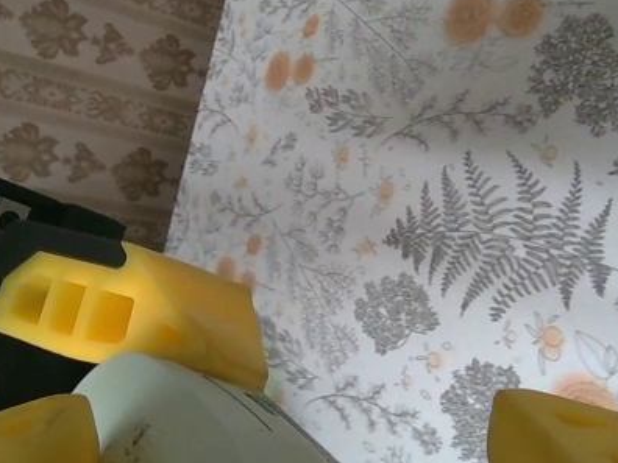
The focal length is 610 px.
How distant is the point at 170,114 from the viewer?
0.747m

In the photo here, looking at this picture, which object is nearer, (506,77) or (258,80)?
(506,77)

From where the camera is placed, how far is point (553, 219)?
13.25 inches

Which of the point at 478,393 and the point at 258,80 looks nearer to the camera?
the point at 478,393

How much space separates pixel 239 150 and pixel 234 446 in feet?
1.741

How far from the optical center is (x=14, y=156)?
656 millimetres

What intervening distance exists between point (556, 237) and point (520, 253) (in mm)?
23

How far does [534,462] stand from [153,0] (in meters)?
0.716

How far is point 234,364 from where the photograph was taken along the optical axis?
0.396 ft

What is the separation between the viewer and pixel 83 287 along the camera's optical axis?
13.0 cm

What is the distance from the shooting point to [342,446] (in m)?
0.444

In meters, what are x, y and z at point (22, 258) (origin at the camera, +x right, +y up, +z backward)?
(-0.066, -0.006, -0.137)

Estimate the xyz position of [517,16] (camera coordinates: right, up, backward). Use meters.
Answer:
(0.127, 0.131, -0.366)

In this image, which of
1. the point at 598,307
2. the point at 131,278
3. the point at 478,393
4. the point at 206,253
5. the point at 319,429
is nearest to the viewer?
the point at 131,278

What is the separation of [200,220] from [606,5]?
44.0 cm

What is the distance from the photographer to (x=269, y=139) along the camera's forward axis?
22.15 inches

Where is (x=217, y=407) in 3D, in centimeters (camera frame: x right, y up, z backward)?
(-1.4, -2.7, -9.6)

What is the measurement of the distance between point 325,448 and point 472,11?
0.323 meters

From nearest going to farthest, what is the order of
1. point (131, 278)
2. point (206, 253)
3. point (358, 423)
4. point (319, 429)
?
point (131, 278) < point (358, 423) < point (319, 429) < point (206, 253)

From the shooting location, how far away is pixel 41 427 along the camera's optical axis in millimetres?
79

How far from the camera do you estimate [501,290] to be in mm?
357

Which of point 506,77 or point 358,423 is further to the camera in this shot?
point 358,423
